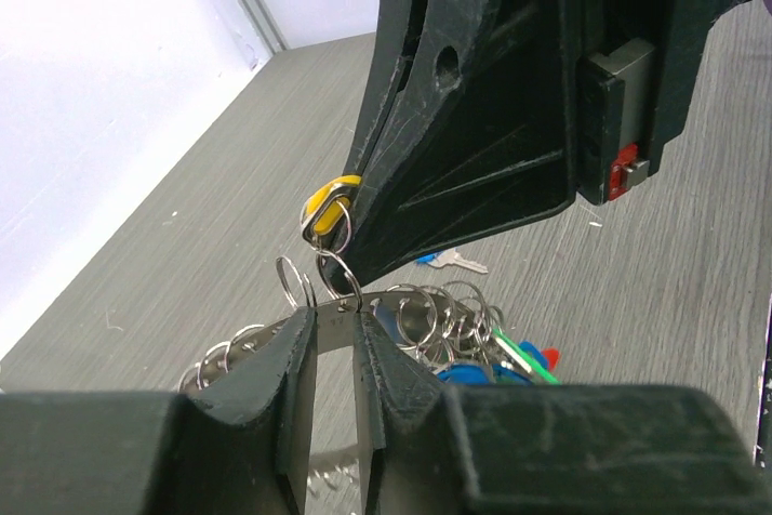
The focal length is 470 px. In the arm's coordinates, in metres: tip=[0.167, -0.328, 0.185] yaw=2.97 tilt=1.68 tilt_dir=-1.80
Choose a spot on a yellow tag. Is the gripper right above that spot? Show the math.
Yellow tag: pixel (349, 181)
Where the gripper would land: (335, 320)
Offset right in the image ≈ 0.022 m
Offset up in the image ≈ 0.019 m
Image right, in the arm's axes = (cos(yaw), sin(yaw)) = (cos(2.97), sin(2.97)) = (-0.985, 0.171)
Image up, in the arm's axes = (-sin(yaw), cos(yaw)) = (-0.171, -0.985)
Move = offset right × image right + offset up × image up = 0.022 × (-0.985, 0.171) + 0.019 × (-0.171, -0.985) = (-0.025, -0.015) m
New position = tip + move = (0.167, -0.328) + (-0.025, -0.015) = (0.142, -0.343) m
Distance to move = √((-0.025)² + (-0.015)²) = 0.029 m
Lined up (within 0.02 m)? 0.029 ≥ 0.02, so no
